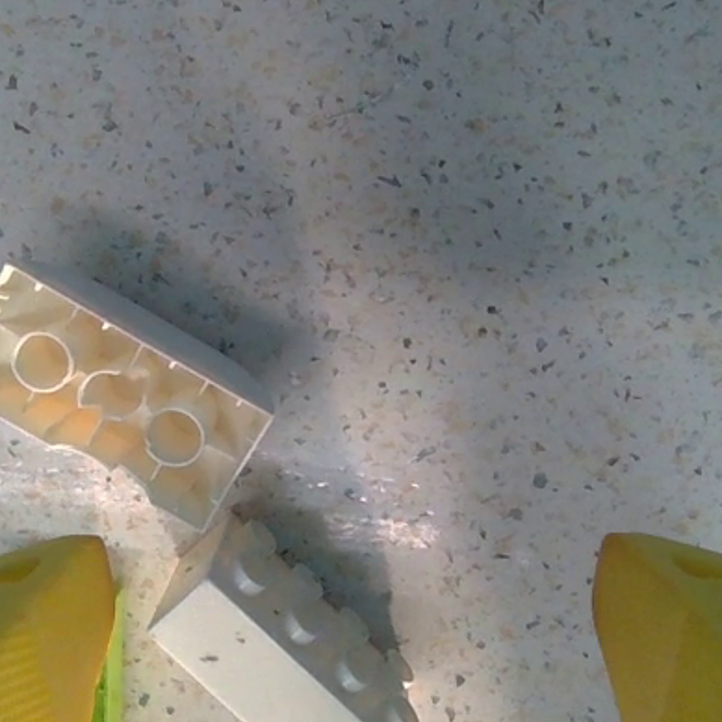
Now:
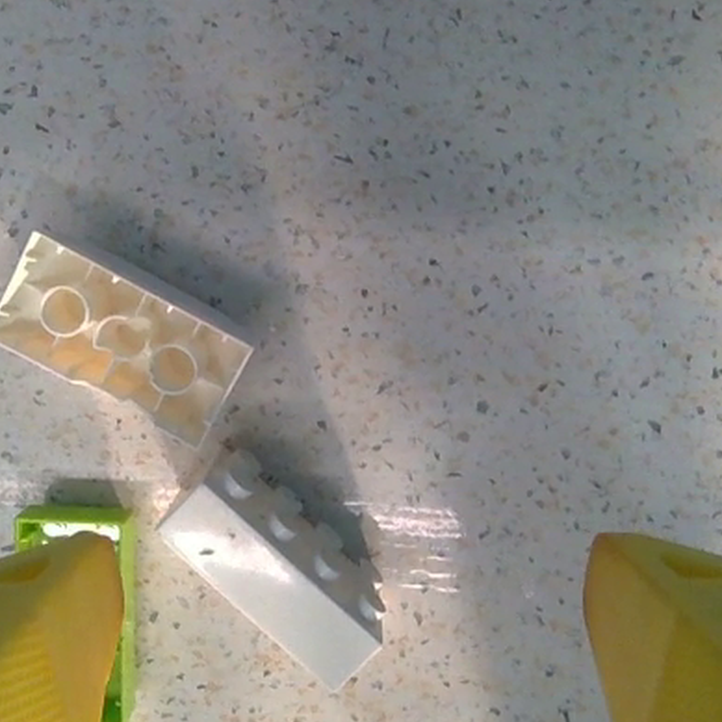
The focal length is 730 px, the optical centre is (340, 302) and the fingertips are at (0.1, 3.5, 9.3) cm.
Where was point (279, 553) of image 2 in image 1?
[296, 662]
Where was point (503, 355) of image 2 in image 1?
[569, 422]
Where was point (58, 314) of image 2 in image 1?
[36, 361]
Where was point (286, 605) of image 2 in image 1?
[301, 715]
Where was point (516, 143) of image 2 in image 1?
[602, 170]
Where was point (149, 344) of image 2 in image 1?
[146, 400]
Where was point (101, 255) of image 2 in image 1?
[89, 292]
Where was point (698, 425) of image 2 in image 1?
out of view
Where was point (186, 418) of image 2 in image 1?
[189, 487]
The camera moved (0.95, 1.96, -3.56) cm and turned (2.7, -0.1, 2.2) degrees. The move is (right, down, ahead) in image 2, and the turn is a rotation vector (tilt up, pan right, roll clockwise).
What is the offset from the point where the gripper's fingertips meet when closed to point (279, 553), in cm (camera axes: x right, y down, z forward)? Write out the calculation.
Same point in image 1: (296, 662)
Lens distortion: small
With the camera's turn undone = (296, 662) rotated by (-2.7, 0.1, -2.2) degrees = (311, 707)
Shift in y = 707 − 553 = 154 px
Pixels from centre = 707 − 302 = 405 px
Depth = (focal length × move down − pixels from centre × move ahead) / shift = (730 × 1.96 − 405 × (-3.56)) / 154 = (1430.8 − (-1441.8)) / 154 = 2872.6 / 154 = 18.7 cm
Right of the camera = (x − centre x) × depth / focal length = (279 − 340) × 18.7 / 730 = -1.6 cm
Down from the camera = (y − centre y) × depth / focal length = (553 − 302) × 18.7 / 730 = 6.4 cm
Offset = (right, down, depth) − fingertips = (-1.6, 6.4, 18.7) − (0.1, 3.5, 9.3) = (-1.7, 2.9, 9.4) cm
Between the fingers? no
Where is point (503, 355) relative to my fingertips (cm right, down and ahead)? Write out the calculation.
Same point in image 1: (569, 422)
Lens distortion: small
With the camera's turn undone = (569, 422) rotated by (-2.7, 0.1, -2.2) degrees = (578, 449)
Shift in y = 449 − 355 = 94 px
Pixels from centre = 449 − 302 = 147 px
Depth = (focal length × move down − pixels from centre × move ahead) / shift = (730 × 1.96 − 147 × (-3.56)) / 94 = (1430.8 − (-523.32)) / 94 = 1954.12 / 94 = 20.8 cm
Right of the camera = (x − centre x) × depth / focal length = (503 − 340) × 20.8 / 730 = 4.6 cm
Down from the camera = (y − centre y) × depth / focal length = (355 − 302) × 20.8 / 730 = 1.5 cm
Offset = (right, down, depth) − fingertips = (4.6, 1.5, 20.8) − (0.1, 3.5, 9.3) = (4.5, -2.0, 11.5) cm
Between the fingers? no
